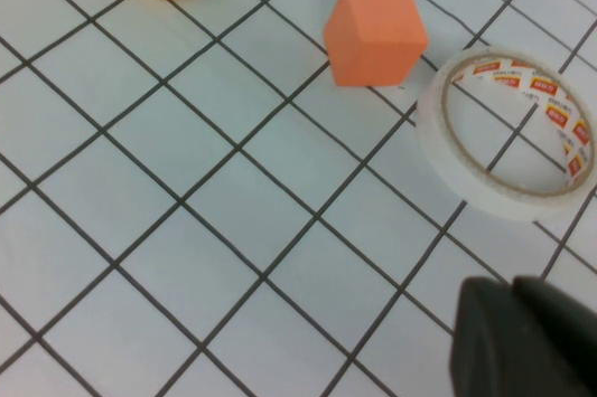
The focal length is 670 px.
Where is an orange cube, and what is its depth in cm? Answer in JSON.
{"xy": [373, 35], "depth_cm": 32.3}
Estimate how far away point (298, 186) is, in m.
0.317
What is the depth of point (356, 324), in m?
0.290
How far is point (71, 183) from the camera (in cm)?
29.2
